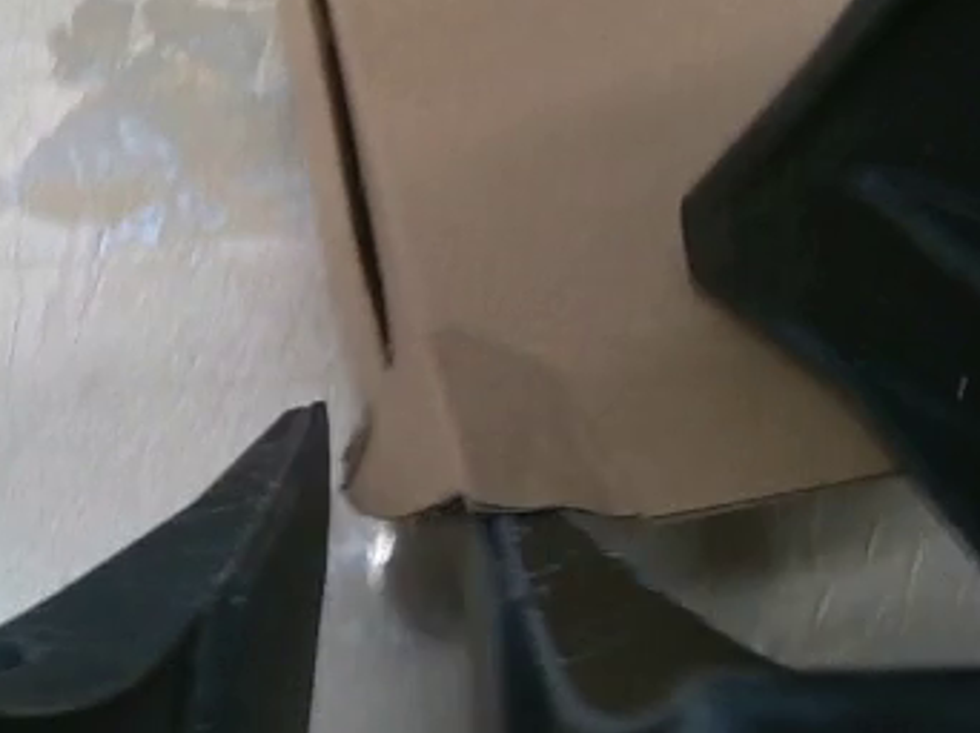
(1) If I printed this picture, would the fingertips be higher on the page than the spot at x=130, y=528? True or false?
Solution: True.
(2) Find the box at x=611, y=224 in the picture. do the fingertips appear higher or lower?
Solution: The fingertips are lower in the picture.
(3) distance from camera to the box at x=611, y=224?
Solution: Its depth is about 0.146 m.
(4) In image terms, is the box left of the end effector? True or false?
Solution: false
